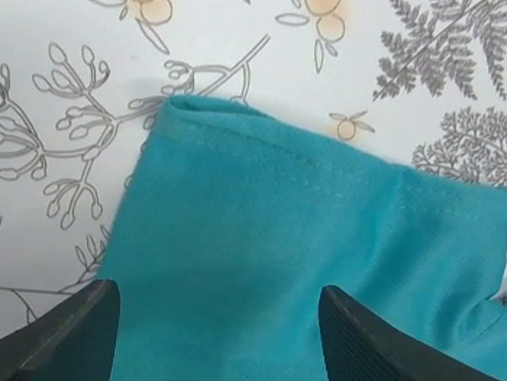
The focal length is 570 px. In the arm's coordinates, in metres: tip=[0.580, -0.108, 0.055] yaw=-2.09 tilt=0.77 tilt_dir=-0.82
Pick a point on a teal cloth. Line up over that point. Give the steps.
Teal cloth: at (248, 212)
Spot straight below the gripper: (187, 271)
Gap right in the picture ~ 0.019 m
Gap up in the picture ~ 0.019 m
Picture right, in the arm's axes = (cos(yaw), sin(yaw)) = (cos(-2.09), sin(-2.09)) = (-0.496, -0.868)
Picture up, in the arm's axes = (-sin(yaw), cos(yaw)) = (0.868, -0.496)
Move = gap right * picture right + gap up * picture up = 0.019 * (-0.496, -0.868) + 0.019 * (0.868, -0.496) = (0.007, -0.026) m
New position = tip + move = (0.580, -0.108) + (0.007, -0.026) = (0.587, -0.134) m
Distance to move = sqrt(0.007**2 + (-0.026)**2) = 0.027 m
Already lined up (within 0.02 m)? 0.027 >= 0.02, so no
